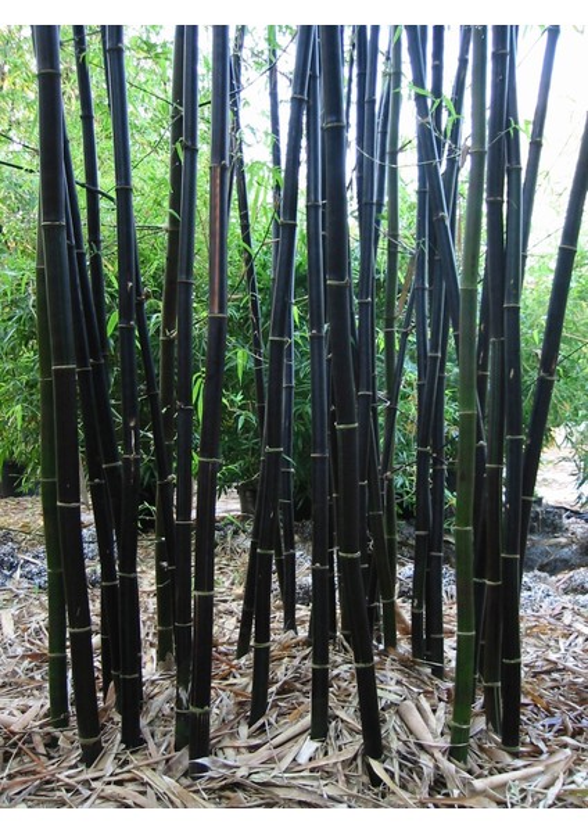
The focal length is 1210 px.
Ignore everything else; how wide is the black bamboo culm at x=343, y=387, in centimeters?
Around 4.4 centimeters

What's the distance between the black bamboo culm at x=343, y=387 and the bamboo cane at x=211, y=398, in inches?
Around 14.6 inches

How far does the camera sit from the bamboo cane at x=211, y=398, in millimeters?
Around 3327 millimeters

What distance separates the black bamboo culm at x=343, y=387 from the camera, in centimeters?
Around 323.6 centimeters

